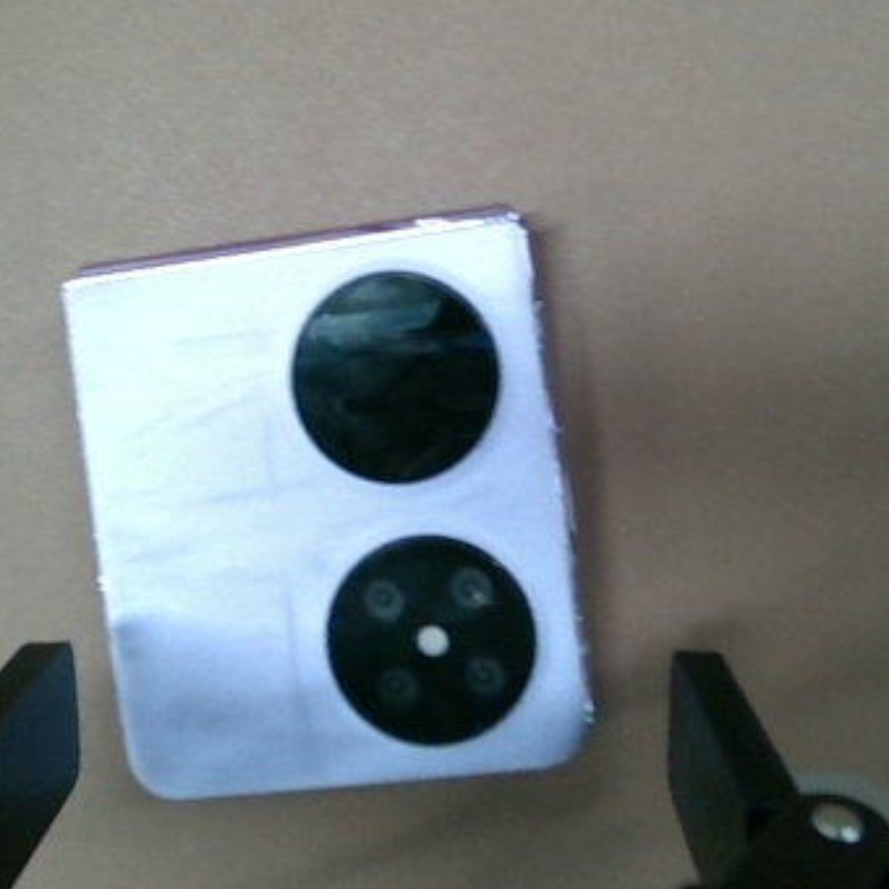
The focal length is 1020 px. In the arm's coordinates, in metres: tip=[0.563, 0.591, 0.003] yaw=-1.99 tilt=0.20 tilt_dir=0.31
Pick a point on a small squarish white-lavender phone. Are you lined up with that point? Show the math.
Small squarish white-lavender phone: at (328, 492)
Where the gripper would land: (381, 675)
Error right in the image ~ -0.005 m
Error up in the image ~ 0.032 m
Image right, in the arm's axes = (cos(yaw), sin(yaw)) = (cos(-1.99), sin(-1.99)) = (-0.407, -0.913)
Image up, in the arm's axes = (-sin(yaw), cos(yaw)) = (0.913, -0.407)
Move = error right * image right + error up * image up = -0.005 * (-0.407, -0.913) + 0.032 * (0.913, -0.407) = (0.031, -0.008) m
Goal = tip + move = (0.563, 0.591) + (0.031, -0.008) = (0.594, 0.583) m
Distance to move = sqrt(0.031**2 + (-0.008)**2) = 0.032 m
Lined up (within 0.02 m)? 0.032 >= 0.02, so no
